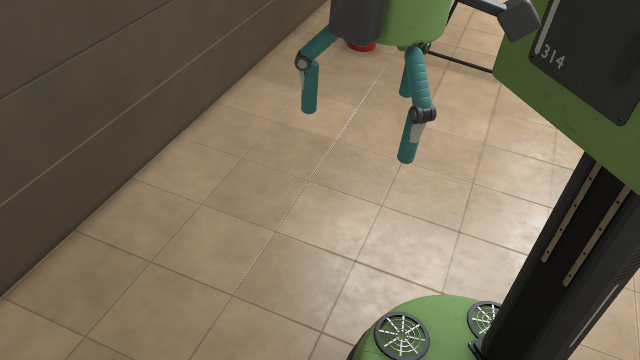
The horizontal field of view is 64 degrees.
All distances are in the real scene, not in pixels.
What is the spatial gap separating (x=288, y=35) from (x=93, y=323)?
6.510ft

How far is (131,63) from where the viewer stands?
1.728 meters

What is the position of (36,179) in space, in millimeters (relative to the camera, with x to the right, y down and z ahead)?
(-834, -1, 1495)

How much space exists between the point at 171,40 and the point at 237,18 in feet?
1.642

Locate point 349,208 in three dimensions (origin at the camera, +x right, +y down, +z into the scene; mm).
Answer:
(111, 107, 1907)

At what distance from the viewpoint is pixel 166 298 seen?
1.550 meters

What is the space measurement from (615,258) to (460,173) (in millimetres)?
1310

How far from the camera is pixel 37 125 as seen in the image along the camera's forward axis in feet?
4.709

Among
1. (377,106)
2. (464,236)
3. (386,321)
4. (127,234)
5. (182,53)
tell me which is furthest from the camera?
(377,106)

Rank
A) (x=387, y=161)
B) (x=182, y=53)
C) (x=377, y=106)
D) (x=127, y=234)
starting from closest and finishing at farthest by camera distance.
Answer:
(x=127, y=234) < (x=182, y=53) < (x=387, y=161) < (x=377, y=106)

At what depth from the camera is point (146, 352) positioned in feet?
4.639

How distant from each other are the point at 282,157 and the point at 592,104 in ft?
5.245

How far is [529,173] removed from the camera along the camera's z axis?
2.153 metres

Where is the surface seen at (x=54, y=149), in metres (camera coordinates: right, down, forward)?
(-0.796, -0.091, 1.524)

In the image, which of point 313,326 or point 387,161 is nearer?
point 313,326

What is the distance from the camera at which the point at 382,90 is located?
8.407 ft

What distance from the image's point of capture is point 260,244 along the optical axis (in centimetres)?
174.0

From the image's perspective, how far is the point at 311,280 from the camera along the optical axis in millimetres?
1644

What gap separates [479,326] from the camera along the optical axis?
127.5 centimetres

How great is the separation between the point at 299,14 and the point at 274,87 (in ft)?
2.364

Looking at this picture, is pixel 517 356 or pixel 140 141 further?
pixel 140 141

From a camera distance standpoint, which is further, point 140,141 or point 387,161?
point 387,161

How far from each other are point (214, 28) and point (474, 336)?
1.599m
